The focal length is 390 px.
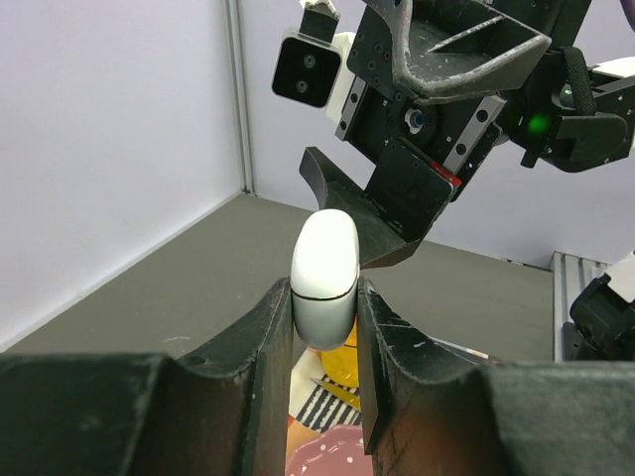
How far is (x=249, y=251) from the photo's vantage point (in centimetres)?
76.9

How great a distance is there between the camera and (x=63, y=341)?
0.565 m

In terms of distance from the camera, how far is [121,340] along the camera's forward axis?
1.864 ft

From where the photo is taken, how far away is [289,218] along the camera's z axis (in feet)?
2.885

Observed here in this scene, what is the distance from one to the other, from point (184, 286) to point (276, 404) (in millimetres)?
634

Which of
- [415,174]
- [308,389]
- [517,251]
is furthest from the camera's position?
[517,251]

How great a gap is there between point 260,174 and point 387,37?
816 mm

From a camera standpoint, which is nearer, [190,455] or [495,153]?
[190,455]

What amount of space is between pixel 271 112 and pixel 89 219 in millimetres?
451

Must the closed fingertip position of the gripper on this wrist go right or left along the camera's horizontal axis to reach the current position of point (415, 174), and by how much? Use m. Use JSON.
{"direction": "right", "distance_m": 0.052}

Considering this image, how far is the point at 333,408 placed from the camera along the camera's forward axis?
1.566ft

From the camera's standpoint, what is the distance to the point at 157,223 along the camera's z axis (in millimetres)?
798

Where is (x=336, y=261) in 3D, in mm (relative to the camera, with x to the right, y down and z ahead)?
(5, 7, 128)

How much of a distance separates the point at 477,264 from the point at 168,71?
69.1 cm

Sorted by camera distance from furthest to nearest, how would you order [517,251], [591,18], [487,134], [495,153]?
[517,251], [495,153], [591,18], [487,134]

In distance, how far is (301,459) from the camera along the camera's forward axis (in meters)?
0.410

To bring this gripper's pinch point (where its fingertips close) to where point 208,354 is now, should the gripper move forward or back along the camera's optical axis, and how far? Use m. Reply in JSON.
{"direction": "back", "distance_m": 0.070}

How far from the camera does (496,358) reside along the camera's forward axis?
54.3 cm

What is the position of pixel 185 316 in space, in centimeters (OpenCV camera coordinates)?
(-21.8, 12.4, 61.2)

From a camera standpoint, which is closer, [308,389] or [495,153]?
[308,389]

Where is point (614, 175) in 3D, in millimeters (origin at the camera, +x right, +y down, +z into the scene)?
(500, -109, 656)

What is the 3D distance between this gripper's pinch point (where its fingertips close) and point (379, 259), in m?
0.062

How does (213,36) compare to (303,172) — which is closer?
(303,172)

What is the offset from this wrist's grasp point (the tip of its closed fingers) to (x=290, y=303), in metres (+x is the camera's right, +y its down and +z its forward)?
(-0.011, 0.002, -0.024)

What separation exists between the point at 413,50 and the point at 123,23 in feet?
2.167

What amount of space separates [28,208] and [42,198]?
0.024 m

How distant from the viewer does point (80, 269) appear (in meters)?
0.666
